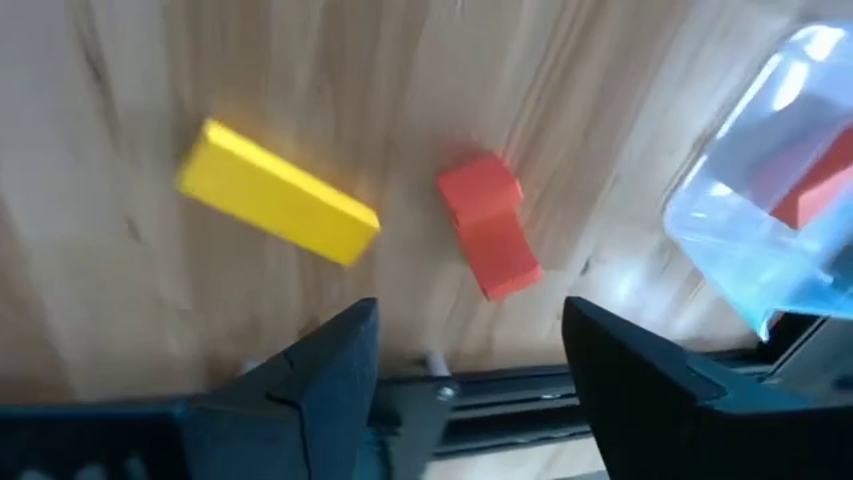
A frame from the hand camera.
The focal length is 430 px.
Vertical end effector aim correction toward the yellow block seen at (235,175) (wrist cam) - Up.
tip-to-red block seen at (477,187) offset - 0.8 centimeters to the right; 1.2 centimeters up; 8.8 centimeters forward.
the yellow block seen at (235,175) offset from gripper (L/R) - 8.3 centimeters to the left.
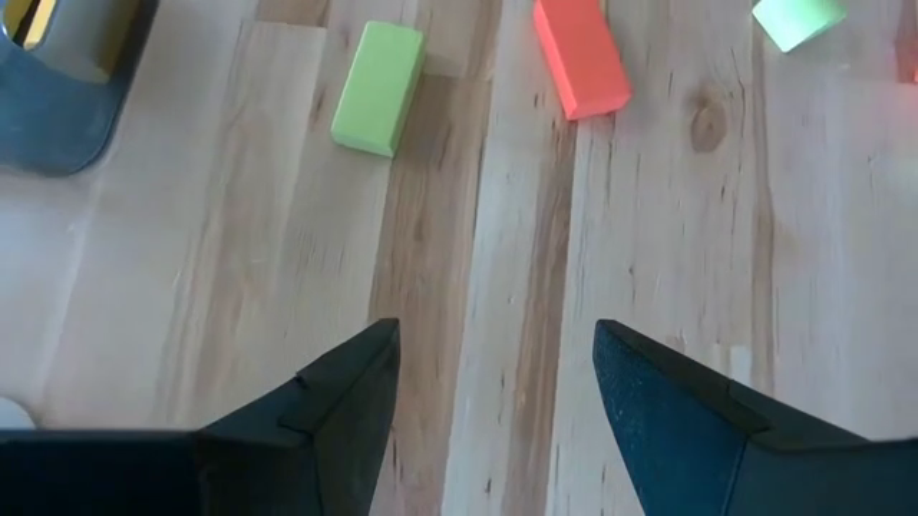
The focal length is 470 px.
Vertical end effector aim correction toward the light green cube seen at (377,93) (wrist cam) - Up.
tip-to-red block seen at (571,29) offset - 4.2 centimeters to the right; 8.5 centimeters up; 15.1 centimeters forward.
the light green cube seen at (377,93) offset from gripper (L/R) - 5.0 centimeters to the left.
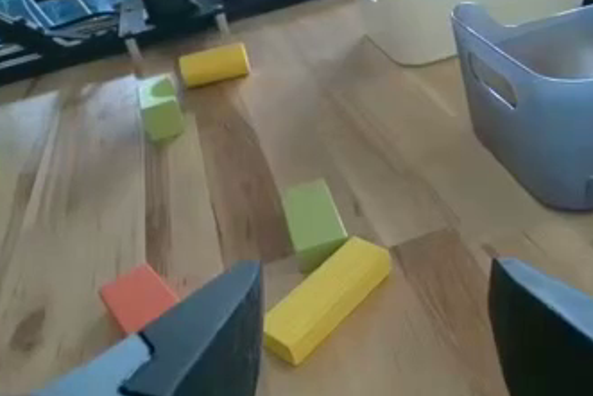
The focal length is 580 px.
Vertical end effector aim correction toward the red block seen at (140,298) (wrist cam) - Down.
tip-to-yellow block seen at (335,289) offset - 0.7 centimeters to the left; 9.1 centimeters down; 14.9 centimeters forward.
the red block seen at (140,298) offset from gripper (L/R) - 10.6 centimeters to the left.
